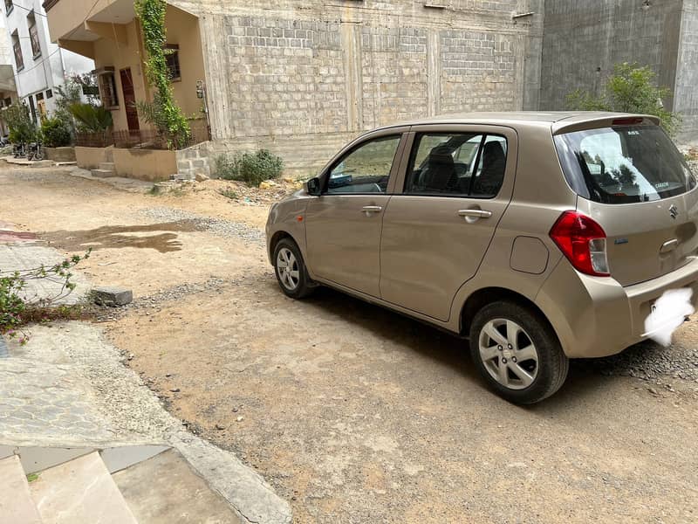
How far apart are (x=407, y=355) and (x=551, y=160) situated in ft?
6.08

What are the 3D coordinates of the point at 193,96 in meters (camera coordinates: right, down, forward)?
(-4.32, -4.59, 15.02)

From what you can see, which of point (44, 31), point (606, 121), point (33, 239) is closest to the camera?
point (606, 121)

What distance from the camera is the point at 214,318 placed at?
16.9ft

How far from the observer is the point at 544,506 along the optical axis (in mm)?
2570

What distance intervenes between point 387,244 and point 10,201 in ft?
41.8

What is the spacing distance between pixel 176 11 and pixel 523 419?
14010 mm

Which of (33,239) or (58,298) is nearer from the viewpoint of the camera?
(58,298)

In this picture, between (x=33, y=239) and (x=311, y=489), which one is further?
(x=33, y=239)

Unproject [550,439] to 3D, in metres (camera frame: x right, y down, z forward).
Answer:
(1.16, 1.02, 3.11)

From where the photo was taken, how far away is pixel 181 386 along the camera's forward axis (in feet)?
12.6

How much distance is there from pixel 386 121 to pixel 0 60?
34.9 metres

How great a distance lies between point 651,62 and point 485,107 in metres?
5.26

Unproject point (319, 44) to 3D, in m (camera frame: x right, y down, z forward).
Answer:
(-0.83, -6.17, 15.40)

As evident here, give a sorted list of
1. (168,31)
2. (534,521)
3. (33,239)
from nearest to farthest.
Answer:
(534,521), (33,239), (168,31)

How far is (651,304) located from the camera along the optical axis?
10.6 ft

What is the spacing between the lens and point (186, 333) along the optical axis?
481cm

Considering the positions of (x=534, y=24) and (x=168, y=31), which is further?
(x=534, y=24)

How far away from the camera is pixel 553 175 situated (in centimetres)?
317

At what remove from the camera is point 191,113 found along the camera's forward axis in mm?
15266

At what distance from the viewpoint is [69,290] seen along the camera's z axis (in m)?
5.78

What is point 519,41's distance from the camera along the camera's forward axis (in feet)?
63.4

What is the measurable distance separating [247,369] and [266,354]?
291mm
